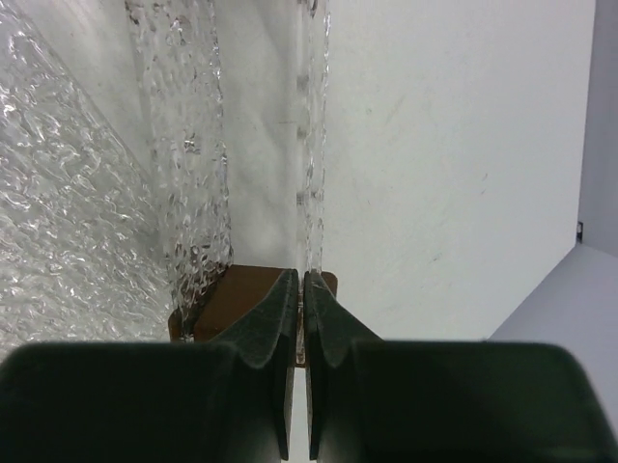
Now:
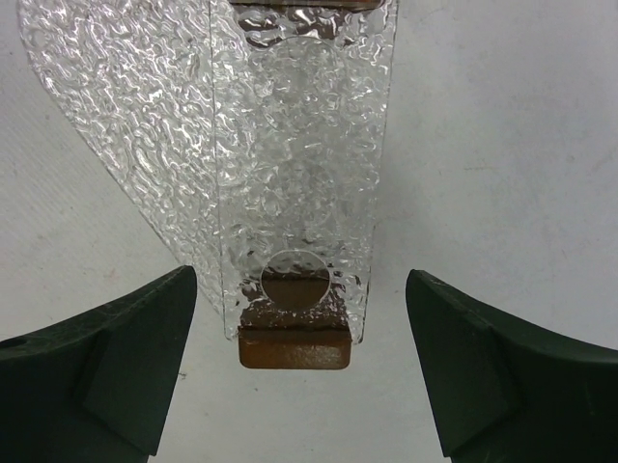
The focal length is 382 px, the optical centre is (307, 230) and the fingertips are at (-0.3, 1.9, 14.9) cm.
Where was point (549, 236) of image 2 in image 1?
[358, 188]
